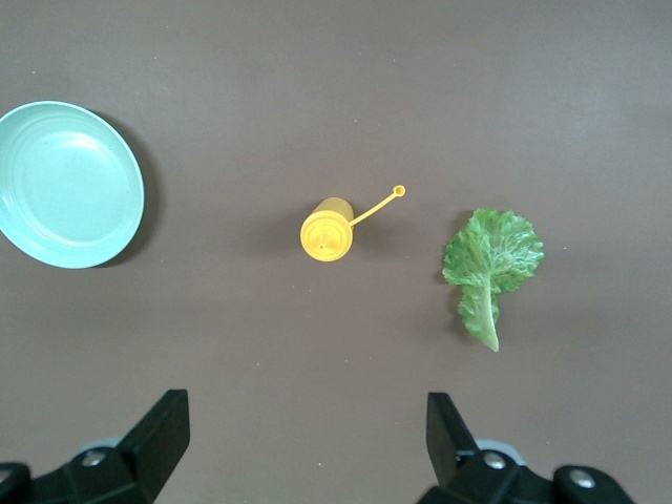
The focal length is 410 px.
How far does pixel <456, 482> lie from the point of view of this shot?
Approximately 10 cm.

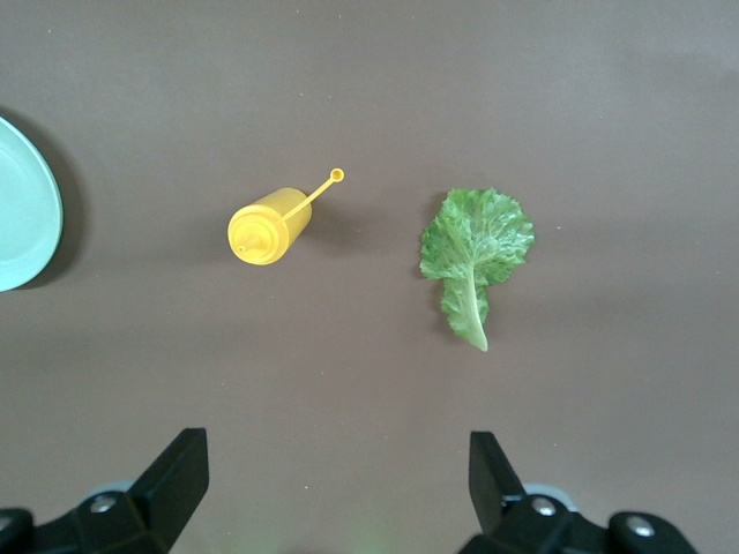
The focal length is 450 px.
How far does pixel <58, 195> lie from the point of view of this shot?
Approximately 45 cm.

